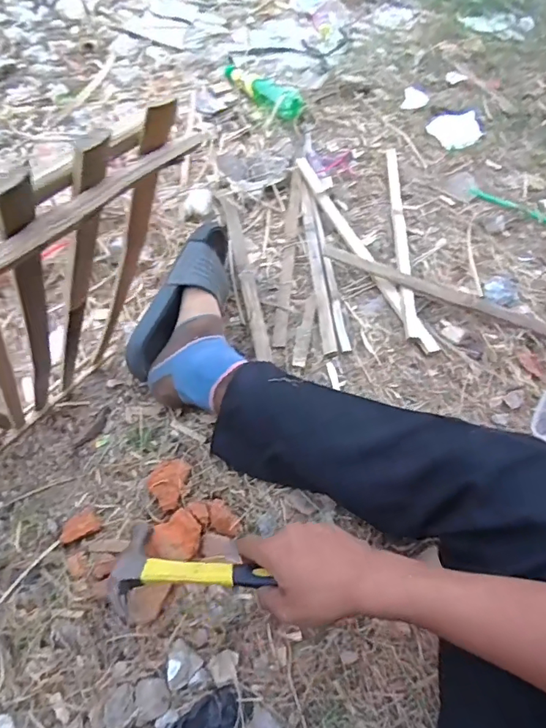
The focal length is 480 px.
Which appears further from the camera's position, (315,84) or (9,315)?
(315,84)

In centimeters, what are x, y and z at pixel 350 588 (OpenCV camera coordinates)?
(5.7, 16.4, 35.0)

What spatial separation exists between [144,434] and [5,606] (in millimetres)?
234

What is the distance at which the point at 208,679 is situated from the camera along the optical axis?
1.546 ft

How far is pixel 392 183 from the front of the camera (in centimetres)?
89.8

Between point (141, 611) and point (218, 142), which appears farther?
point (218, 142)

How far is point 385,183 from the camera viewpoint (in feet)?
2.987

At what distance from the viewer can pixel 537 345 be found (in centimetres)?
67.1

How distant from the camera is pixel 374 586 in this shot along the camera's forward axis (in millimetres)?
342

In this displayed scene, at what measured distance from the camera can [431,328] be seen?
700mm

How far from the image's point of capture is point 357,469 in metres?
0.488

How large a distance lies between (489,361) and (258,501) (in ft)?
1.205

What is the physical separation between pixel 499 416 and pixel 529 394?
0.053m

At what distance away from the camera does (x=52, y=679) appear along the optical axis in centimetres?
47.5

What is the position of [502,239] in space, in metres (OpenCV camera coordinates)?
(0.383, -0.208, 0.800)

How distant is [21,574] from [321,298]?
1.728 feet

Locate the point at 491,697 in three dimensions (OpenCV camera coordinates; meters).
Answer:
(0.163, 0.249, 0.357)

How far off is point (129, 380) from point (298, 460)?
0.935ft

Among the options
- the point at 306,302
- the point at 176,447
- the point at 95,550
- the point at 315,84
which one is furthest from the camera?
the point at 315,84

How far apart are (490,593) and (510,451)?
13.4 cm

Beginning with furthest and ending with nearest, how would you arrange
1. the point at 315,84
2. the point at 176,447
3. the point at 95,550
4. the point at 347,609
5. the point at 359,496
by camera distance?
the point at 315,84 > the point at 176,447 > the point at 95,550 > the point at 359,496 > the point at 347,609

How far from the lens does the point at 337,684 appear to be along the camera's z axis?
0.460 m

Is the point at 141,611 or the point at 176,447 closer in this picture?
the point at 141,611
